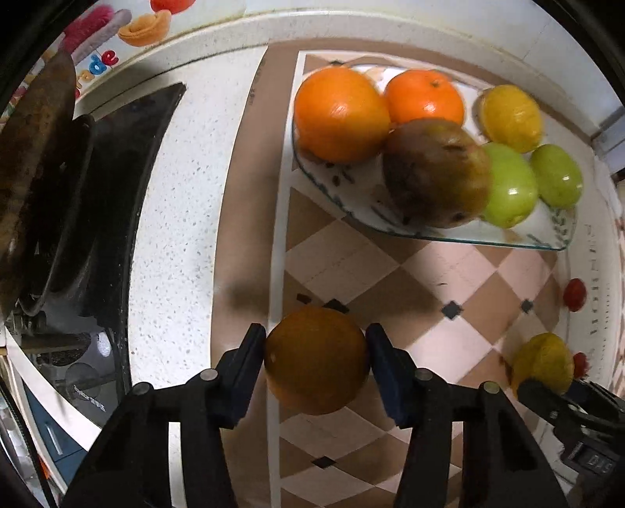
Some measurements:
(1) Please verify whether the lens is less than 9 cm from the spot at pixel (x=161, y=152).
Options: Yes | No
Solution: No
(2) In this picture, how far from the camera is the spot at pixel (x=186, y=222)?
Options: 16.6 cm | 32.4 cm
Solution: 16.6 cm
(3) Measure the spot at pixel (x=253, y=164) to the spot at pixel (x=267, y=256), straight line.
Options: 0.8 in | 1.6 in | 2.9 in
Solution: 2.9 in
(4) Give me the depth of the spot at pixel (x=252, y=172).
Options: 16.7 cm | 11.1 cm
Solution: 16.7 cm
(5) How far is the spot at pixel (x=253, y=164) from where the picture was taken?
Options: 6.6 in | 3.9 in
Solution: 6.6 in
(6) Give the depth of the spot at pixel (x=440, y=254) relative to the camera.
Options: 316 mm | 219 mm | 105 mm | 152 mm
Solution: 152 mm
